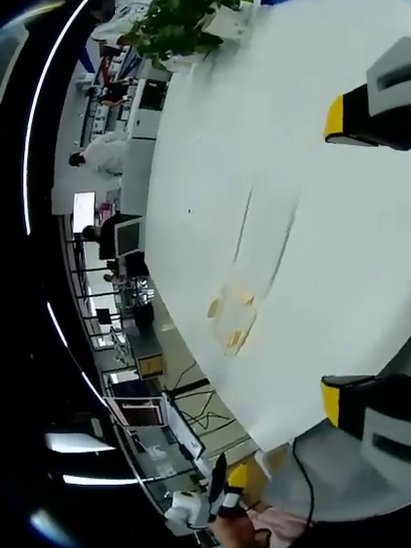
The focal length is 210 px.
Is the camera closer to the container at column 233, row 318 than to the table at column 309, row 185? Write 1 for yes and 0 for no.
0
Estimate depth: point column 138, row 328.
5.361 meters
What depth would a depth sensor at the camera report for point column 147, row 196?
1.083 meters
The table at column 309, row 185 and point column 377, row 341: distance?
0.229 meters
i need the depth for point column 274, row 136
0.271 meters
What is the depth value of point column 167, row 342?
4.346 meters
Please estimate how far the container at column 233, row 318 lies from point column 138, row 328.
5.459 meters
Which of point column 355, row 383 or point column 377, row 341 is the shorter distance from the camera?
Point column 355, row 383
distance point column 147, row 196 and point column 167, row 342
3.841 meters
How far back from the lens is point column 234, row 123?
0.351 meters
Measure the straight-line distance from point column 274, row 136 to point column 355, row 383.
0.350 meters
